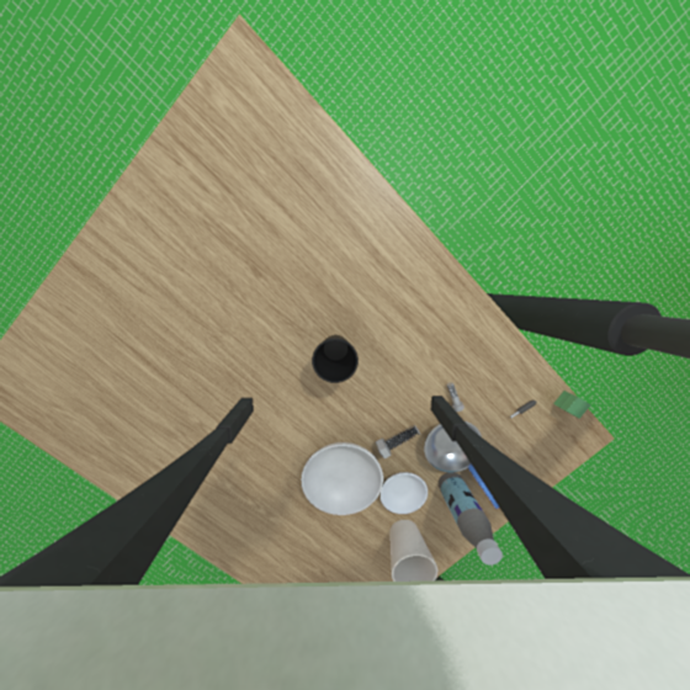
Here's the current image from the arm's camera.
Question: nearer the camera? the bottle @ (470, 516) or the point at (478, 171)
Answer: the bottle @ (470, 516)

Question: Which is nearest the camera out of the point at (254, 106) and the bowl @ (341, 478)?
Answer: the point at (254, 106)

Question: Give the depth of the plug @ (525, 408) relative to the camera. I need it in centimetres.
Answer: 47.6 centimetres

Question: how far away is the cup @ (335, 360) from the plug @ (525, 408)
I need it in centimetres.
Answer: 34.7 centimetres

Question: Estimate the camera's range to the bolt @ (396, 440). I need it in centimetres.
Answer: 47.0 centimetres

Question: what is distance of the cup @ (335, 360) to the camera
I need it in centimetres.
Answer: 45.3 centimetres

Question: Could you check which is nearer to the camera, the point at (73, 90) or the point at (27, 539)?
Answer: the point at (73, 90)

